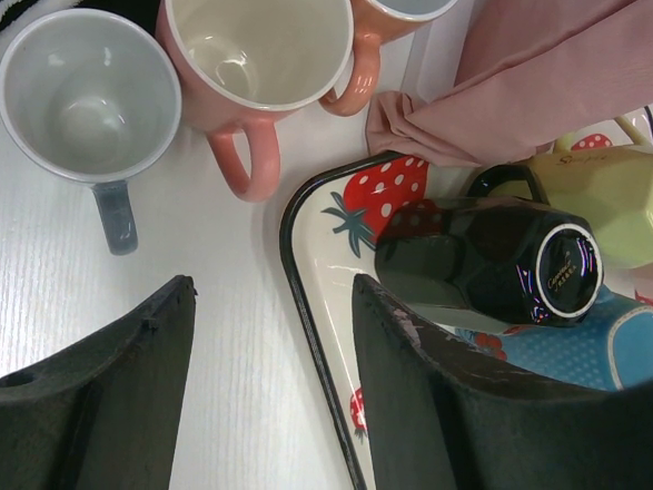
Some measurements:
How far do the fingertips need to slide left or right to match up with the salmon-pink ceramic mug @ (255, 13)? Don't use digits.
Nine millimetres left
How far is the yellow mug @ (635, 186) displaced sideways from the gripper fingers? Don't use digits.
Two hundred four millimetres right
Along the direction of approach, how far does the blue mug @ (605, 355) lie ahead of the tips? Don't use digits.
Twenty-seven millimetres
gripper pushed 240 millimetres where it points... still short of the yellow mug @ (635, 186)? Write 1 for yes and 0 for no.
0
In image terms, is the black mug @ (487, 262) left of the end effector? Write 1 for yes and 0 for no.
0
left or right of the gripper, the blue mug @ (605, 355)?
Right
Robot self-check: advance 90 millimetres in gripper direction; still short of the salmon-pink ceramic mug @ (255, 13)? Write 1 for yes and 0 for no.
1
